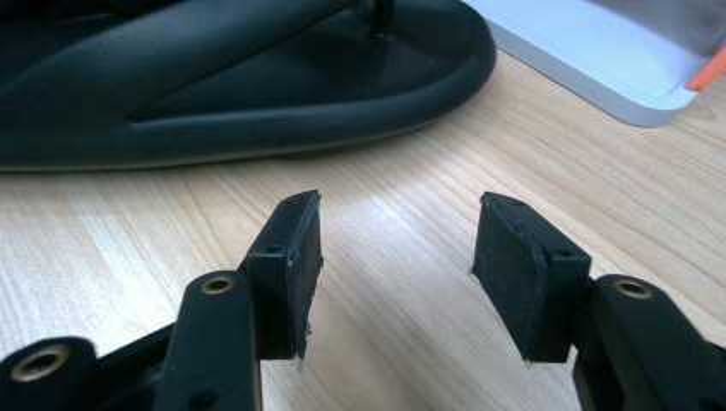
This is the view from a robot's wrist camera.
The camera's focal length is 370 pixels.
Question: Please identify which of the grey two-level stand near (598, 52) and the surface at (64, 242) is nearest the camera.
Answer: It looks like the surface at (64, 242) is nearer.

Question: What is the depth value of the surface at (154, 100), in m?
Answer: Looks like 0.135 meters.

Question: How far apart, point to point, are the surface at (430, 117) and the grey two-level stand near (598, 52), in m?
Answer: roughly 0.120 meters

Question: quick q: the surface at (309, 105) farther from cam than the surface at (398, 363)?
Answer: Yes

Question: From the camera, how far is the surface at (430, 117), in m?
Answer: Roughly 0.164 meters.

Question: From the camera, how far is the surface at (194, 76), in m?
Answer: The camera is 0.132 meters from the surface at (194, 76).

